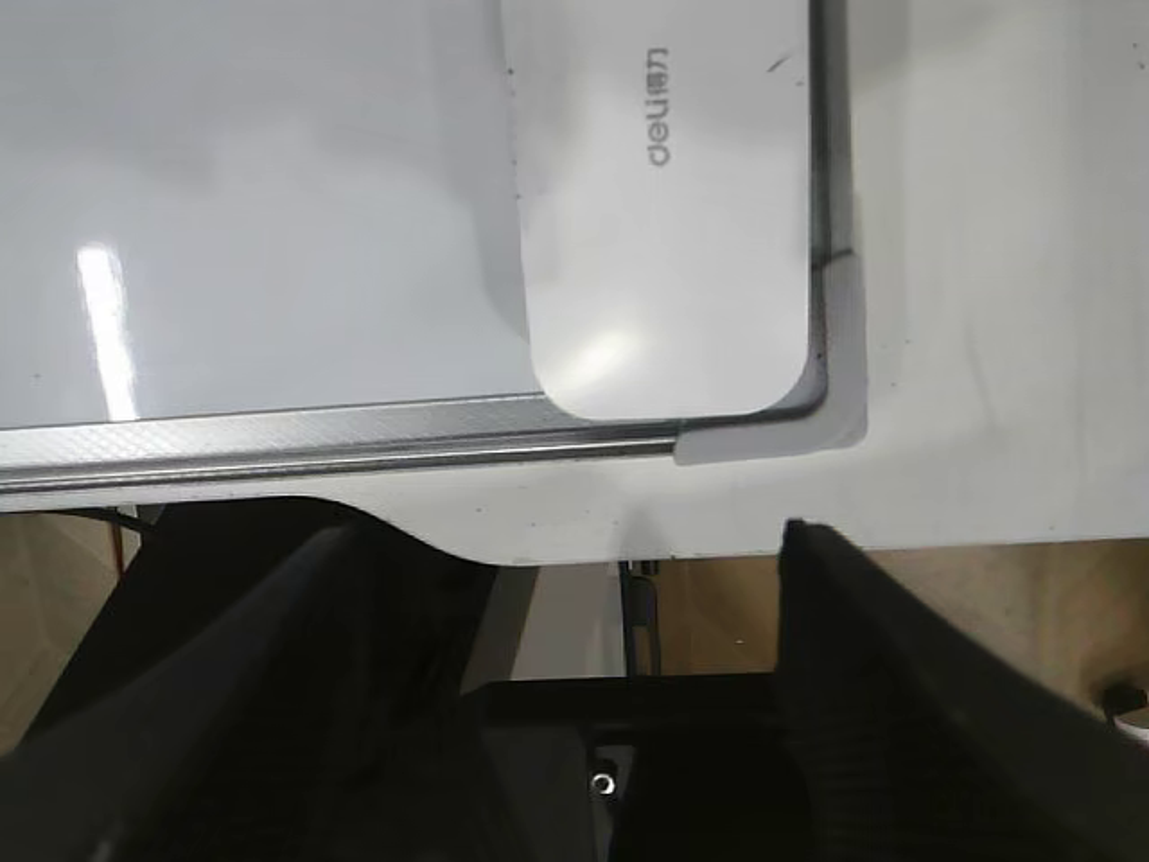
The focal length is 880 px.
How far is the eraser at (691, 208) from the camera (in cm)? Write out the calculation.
Physical size ~ 6.0 cm
Edges: (519, 210), (809, 207)
Size in the image = sqrt((809 - 519)**2 + (210 - 207)**2) = 290 px
Depth = focal length * physical size / size in the image = 880 * 6.0 / 290 = 18.2 cm
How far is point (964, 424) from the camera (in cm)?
23.0
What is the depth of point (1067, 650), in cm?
124.8
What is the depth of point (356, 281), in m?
0.225
